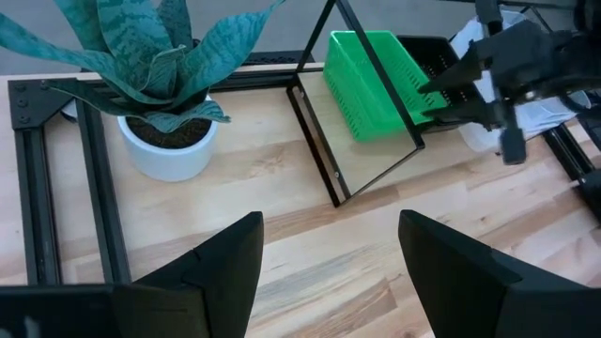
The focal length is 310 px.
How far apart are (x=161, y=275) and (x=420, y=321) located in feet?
1.408

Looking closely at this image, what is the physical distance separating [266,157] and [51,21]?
4.844 ft

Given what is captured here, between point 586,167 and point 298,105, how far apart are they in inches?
27.02

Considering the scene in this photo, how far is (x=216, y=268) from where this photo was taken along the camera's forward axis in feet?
0.214

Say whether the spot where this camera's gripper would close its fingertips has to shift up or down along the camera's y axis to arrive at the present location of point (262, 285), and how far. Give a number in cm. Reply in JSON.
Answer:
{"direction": "down", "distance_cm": 11.4}

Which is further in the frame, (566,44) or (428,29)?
(428,29)

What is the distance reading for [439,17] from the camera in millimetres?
2440

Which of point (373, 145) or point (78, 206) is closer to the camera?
point (78, 206)

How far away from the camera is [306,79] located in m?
0.445

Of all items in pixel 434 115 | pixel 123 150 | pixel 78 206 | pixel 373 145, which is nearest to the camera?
pixel 78 206

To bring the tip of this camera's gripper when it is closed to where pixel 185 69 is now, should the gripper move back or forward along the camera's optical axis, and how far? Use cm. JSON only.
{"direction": "forward", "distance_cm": 17.3}

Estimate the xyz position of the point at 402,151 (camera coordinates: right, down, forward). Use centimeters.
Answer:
(14.8, -3.0, 45.6)

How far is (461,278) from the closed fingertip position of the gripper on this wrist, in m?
0.048

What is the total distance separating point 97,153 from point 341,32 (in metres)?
0.329

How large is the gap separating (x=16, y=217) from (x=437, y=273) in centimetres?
38.8

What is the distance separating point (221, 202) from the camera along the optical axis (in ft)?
1.239

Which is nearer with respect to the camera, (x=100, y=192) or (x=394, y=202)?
(x=100, y=192)

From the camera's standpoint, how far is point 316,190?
1.415 ft

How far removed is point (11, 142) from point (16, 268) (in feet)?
0.448

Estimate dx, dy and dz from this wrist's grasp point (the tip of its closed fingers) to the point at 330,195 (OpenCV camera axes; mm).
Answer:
(28, 15, 324)

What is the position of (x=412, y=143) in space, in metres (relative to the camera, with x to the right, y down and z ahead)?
(0.101, -0.027, 0.282)

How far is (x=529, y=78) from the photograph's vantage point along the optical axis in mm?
283

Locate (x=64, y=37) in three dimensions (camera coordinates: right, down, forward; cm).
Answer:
(-101.4, -57.2, 127.4)

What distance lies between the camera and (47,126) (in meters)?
0.340

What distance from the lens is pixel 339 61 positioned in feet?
1.315

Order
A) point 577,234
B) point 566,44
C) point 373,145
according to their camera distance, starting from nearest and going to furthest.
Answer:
point 566,44 → point 373,145 → point 577,234

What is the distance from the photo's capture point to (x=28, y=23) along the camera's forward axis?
1.247m
